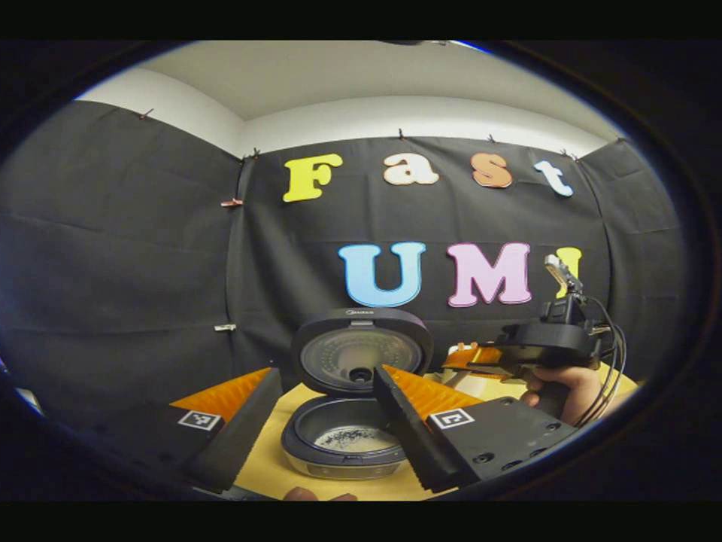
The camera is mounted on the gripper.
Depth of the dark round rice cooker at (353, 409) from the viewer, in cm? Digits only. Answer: 41.3
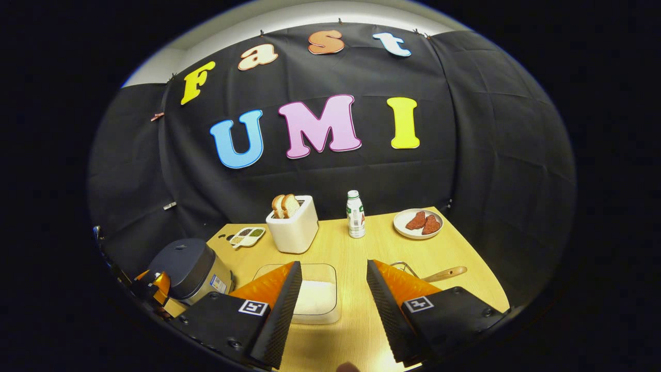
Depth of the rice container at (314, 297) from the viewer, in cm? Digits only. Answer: 34.0
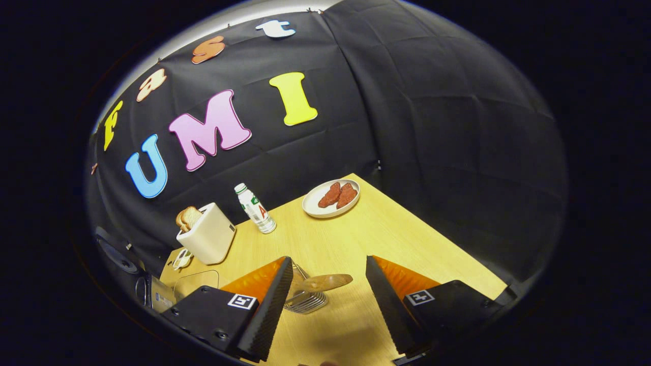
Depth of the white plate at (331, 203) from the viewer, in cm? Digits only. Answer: 54.6
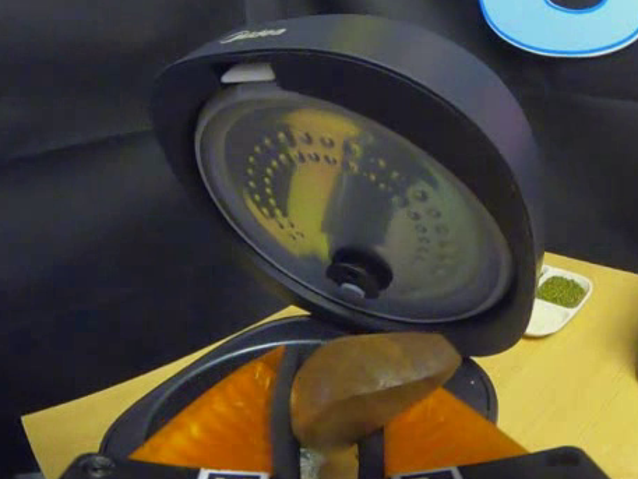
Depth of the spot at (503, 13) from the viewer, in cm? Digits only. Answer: 55.7
